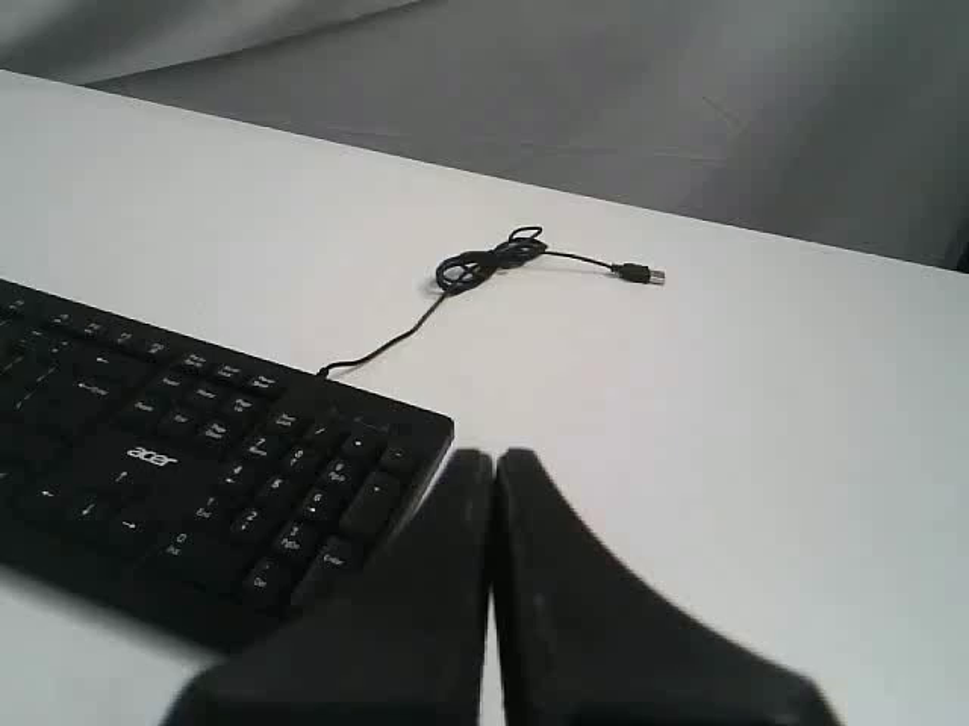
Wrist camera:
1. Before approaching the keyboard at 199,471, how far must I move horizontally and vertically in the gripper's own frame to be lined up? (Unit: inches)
4.7 inches to the left and 3.6 inches down
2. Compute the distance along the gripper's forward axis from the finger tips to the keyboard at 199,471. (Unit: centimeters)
17.6 centimeters
